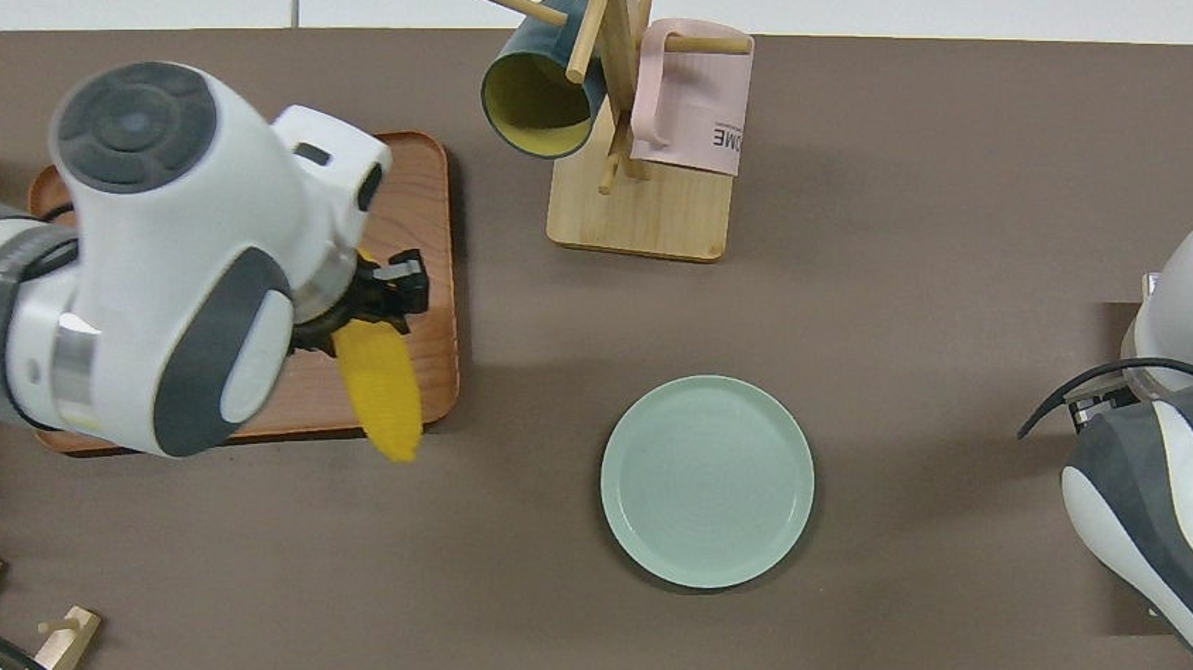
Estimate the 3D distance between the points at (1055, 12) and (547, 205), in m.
0.501
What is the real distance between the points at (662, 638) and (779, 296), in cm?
32.4
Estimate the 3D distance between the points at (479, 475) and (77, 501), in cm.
35.5
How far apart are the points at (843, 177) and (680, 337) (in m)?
0.210
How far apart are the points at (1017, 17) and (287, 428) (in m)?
0.759
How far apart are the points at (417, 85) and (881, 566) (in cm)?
60.6
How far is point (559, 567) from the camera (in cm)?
84.4
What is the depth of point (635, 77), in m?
0.683
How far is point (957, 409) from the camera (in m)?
0.857
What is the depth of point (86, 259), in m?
0.432
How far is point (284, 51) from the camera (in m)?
0.881
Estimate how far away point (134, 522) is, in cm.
84.5
